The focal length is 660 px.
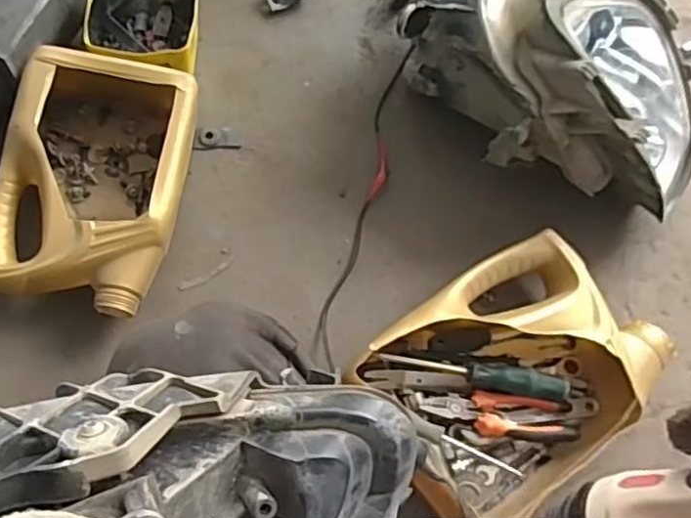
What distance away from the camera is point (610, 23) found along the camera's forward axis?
33.79 inches

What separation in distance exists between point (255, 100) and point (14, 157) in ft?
1.044

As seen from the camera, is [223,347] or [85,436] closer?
[85,436]

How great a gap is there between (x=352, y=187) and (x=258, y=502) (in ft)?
2.005

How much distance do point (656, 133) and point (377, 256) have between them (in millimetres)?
337

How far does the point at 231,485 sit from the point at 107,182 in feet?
1.939

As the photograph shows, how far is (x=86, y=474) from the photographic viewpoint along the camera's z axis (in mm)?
229

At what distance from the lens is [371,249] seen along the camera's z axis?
810 mm

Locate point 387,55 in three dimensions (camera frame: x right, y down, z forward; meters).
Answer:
(0.042, -0.266, 0.908)

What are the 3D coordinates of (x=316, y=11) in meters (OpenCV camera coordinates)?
(-0.049, -0.335, 0.917)

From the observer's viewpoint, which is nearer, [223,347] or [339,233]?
[223,347]

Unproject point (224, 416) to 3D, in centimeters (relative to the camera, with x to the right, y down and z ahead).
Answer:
(-5.2, 6.5, 26.9)

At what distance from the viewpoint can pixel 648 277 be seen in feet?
2.871

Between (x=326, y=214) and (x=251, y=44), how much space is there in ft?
0.847

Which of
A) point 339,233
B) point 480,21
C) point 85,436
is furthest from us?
point 339,233

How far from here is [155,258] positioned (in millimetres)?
691

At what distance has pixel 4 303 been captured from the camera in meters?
0.694

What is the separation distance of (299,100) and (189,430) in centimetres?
66.0

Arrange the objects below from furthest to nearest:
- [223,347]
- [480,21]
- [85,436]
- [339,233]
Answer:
[339,233] > [480,21] > [223,347] > [85,436]

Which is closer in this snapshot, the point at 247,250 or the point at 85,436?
the point at 85,436

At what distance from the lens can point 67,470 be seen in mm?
225

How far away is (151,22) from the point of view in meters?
0.831

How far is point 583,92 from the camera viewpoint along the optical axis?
0.725m
